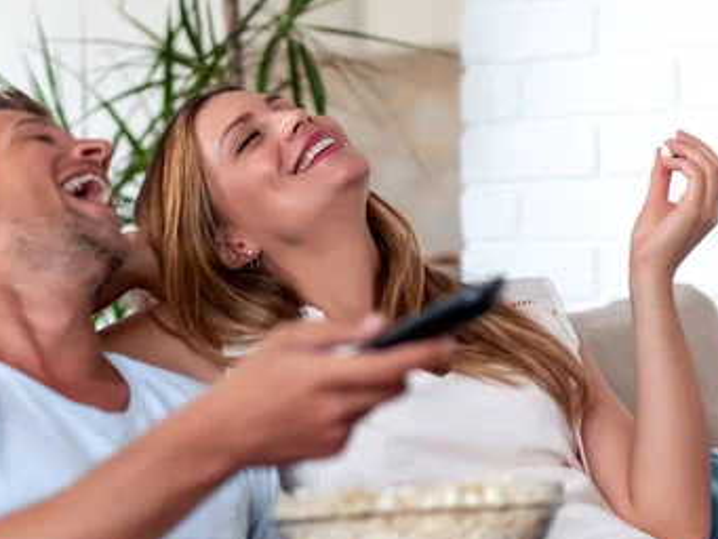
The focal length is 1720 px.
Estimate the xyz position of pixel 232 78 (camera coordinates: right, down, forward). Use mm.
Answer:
(-232, -350, 3161)

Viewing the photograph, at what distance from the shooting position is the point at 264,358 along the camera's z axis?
3.37ft

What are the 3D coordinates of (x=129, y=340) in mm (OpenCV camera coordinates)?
(-233, 72, 1741)

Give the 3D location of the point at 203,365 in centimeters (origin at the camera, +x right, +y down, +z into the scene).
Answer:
(-16, 10, 172)

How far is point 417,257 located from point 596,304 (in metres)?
1.10

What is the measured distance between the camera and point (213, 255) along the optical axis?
6.33ft

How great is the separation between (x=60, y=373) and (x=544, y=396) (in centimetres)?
60

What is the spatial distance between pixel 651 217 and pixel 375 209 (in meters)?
0.35

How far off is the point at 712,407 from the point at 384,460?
866 mm

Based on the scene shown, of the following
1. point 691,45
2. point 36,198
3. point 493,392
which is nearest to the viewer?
point 36,198

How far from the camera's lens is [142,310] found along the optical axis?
6.04 ft

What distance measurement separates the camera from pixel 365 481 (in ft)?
5.49

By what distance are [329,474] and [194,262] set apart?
35cm

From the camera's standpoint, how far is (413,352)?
3.20 ft

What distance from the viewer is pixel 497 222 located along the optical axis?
3120mm

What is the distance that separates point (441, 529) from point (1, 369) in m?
0.45

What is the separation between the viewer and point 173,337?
1.76 m

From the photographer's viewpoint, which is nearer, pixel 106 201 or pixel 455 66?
pixel 106 201

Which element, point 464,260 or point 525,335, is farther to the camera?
point 464,260

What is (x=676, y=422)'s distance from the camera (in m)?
1.82

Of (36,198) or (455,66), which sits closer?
(36,198)

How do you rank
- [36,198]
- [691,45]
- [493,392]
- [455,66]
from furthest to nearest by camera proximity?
[455,66] > [691,45] > [493,392] > [36,198]

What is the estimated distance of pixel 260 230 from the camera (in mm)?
1928
